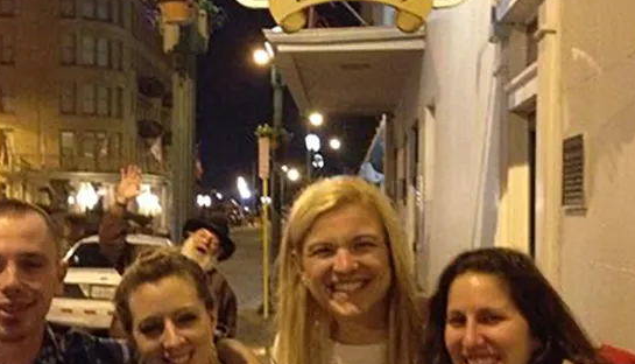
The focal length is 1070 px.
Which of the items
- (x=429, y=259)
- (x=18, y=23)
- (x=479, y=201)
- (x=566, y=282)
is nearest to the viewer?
(x=566, y=282)

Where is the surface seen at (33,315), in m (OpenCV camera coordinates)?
(-0.67, 0.32, 2.51)

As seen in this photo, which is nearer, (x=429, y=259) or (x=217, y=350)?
(x=217, y=350)

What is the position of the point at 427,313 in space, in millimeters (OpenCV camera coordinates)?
(269, 322, 2644)

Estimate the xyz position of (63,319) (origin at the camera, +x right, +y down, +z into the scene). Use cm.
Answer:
(-337, 182, 1411)

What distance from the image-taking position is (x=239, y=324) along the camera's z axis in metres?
16.4

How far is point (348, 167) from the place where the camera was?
45107 mm

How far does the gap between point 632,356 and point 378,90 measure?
14265 mm

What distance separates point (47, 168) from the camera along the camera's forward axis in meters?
64.0

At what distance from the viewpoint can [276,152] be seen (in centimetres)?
2227

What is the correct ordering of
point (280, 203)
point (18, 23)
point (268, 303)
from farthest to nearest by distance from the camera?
point (18, 23) > point (280, 203) > point (268, 303)

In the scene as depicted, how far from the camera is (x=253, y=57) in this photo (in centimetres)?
2435

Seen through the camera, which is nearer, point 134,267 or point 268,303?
point 134,267

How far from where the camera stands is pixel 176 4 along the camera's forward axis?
356 inches

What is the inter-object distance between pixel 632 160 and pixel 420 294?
162cm

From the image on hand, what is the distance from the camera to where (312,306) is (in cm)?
281

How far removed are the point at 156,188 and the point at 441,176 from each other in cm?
6272

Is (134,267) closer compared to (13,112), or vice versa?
(134,267)

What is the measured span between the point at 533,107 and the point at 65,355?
4298mm

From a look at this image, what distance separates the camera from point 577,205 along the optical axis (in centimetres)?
495

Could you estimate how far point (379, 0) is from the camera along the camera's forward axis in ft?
18.9

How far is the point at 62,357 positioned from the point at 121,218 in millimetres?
4261

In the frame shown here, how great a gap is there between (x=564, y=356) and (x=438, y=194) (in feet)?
28.6
